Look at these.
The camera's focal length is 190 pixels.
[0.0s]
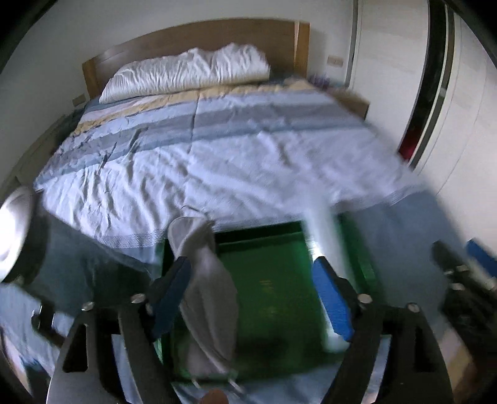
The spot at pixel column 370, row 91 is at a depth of 113 centimeters.
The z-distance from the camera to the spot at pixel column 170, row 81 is 83 centimeters.
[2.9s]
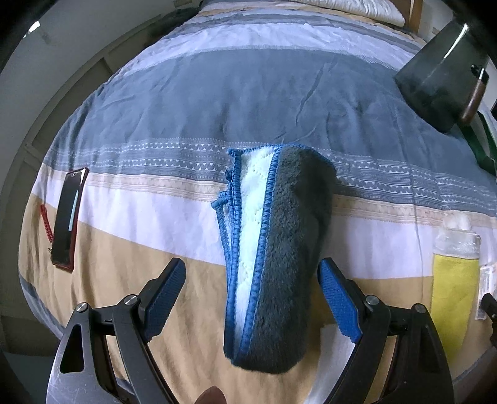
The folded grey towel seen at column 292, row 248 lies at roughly 11 centimeters from the camera.
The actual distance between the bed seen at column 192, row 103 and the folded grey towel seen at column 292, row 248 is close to 25 centimeters.
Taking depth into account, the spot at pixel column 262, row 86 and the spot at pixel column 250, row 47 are 19 centimeters apart.
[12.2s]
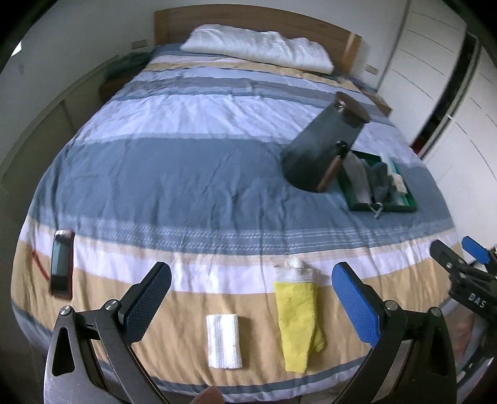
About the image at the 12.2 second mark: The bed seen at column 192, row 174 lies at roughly 42 centimeters from the camera.
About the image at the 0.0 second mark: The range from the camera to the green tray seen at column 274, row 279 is 27 centimeters.
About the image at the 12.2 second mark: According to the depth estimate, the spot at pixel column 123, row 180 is 38 centimeters from the camera.
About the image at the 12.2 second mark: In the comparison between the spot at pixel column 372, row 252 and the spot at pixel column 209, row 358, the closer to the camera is the spot at pixel column 209, row 358.
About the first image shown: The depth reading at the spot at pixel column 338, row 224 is 30 centimeters.
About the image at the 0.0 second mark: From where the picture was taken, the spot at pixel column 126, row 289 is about 25 centimeters away.
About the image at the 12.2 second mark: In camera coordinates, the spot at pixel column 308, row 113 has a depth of 69 centimeters.
